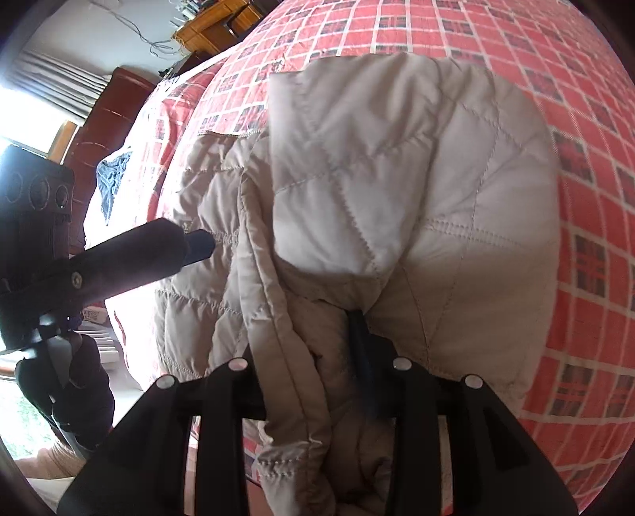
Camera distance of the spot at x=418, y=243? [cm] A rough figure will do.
Roughly 11 cm from the viewpoint.
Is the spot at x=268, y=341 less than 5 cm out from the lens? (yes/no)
no
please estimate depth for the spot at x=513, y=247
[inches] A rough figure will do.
4 in, roughly.
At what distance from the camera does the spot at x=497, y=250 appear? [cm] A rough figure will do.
9 cm, roughly.
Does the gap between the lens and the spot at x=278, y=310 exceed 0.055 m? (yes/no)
yes
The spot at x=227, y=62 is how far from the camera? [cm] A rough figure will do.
I'd say 36 cm.
